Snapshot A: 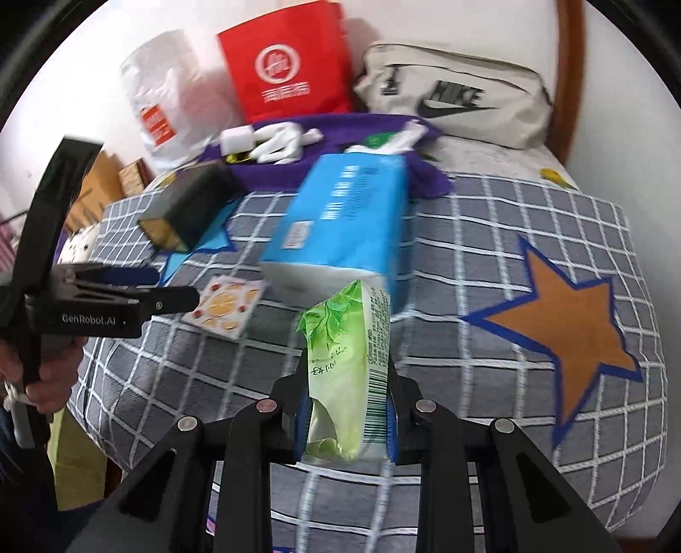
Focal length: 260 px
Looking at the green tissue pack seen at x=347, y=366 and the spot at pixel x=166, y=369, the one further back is the spot at pixel x=166, y=369.
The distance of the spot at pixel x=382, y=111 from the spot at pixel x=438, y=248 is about 31.7cm.
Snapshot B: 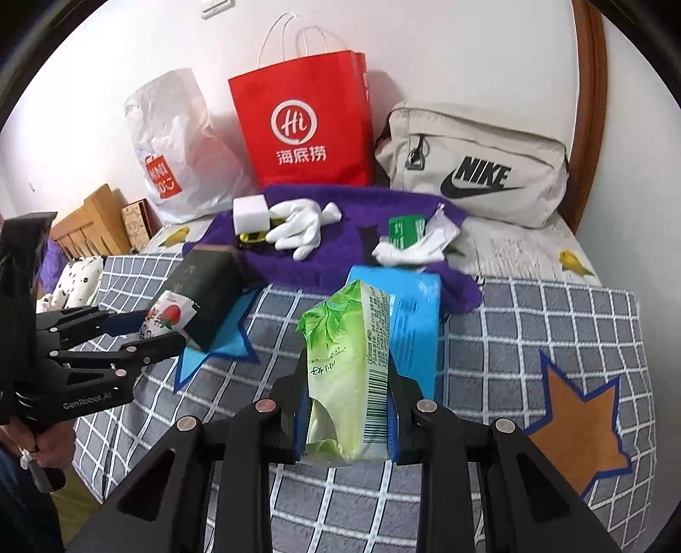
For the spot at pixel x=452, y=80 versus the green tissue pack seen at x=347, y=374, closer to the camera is the green tissue pack seen at x=347, y=374.
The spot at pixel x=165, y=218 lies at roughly 50.5cm from the camera.
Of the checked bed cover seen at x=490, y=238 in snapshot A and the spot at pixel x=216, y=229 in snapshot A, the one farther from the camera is the spot at pixel x=216, y=229 in snapshot A.
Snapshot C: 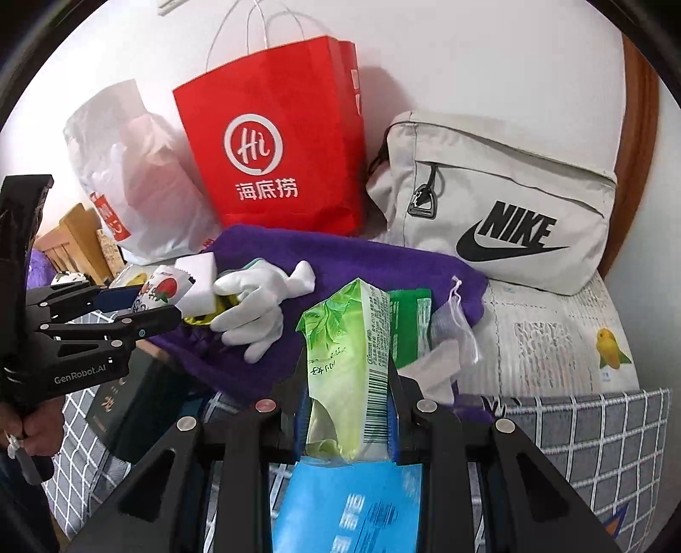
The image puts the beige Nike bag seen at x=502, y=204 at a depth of 23.3cm.
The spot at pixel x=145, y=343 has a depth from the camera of 19.8cm.
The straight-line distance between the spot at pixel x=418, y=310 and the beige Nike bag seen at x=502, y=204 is 14.7cm.
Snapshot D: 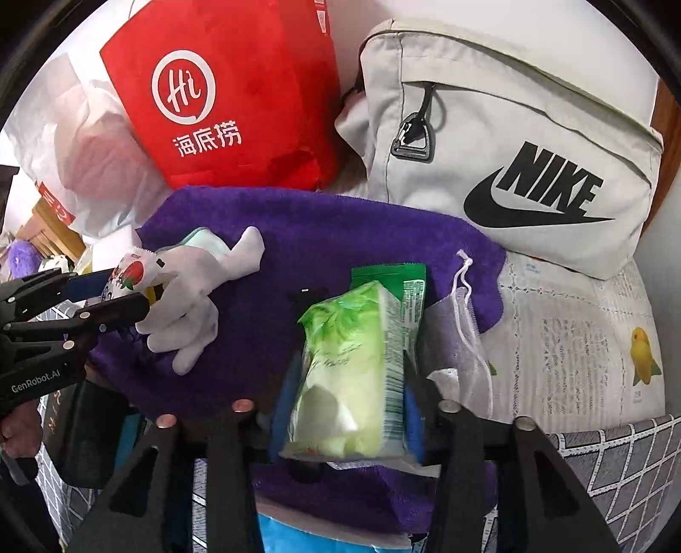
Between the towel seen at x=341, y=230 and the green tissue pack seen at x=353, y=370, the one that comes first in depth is the green tissue pack.
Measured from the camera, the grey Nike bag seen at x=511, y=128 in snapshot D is 12.8cm away.
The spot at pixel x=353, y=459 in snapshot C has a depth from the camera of 7.5cm.
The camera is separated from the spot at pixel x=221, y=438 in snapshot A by 6.5cm.
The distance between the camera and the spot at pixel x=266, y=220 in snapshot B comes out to 34.5cm.
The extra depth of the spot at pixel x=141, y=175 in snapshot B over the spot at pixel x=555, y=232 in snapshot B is 25.6cm.
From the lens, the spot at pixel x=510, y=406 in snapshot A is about 13.2cm away.
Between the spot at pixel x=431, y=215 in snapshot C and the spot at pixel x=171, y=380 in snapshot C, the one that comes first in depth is the spot at pixel x=171, y=380 in snapshot C.
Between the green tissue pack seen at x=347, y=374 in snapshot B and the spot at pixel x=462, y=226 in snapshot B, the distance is 36.2cm.
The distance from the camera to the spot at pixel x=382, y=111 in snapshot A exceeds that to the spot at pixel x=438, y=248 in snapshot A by 15.6cm.
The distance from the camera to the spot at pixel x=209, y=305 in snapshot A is 21.5cm.
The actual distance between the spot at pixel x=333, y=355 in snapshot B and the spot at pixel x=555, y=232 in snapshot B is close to 48.5cm.
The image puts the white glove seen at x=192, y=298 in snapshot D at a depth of 15.8cm.
